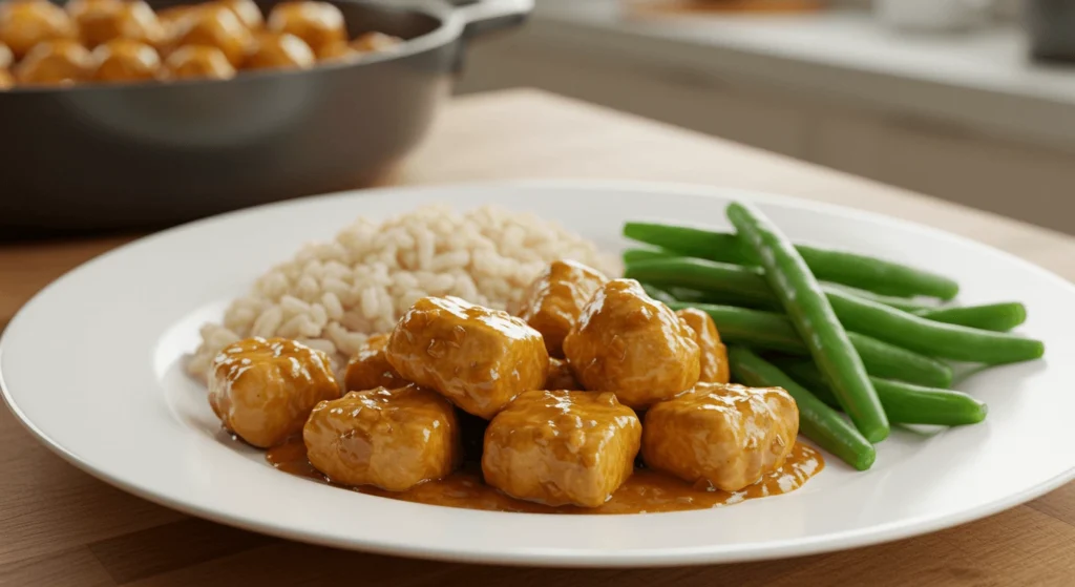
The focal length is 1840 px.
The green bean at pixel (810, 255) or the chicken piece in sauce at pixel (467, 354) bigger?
the green bean
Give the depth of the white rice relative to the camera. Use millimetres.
503 millimeters
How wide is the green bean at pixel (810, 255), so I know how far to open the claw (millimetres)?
9 millimeters
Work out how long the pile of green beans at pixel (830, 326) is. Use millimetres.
108 millimeters
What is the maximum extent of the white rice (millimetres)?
110 millimeters
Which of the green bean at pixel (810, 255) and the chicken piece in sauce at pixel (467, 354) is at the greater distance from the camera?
the green bean
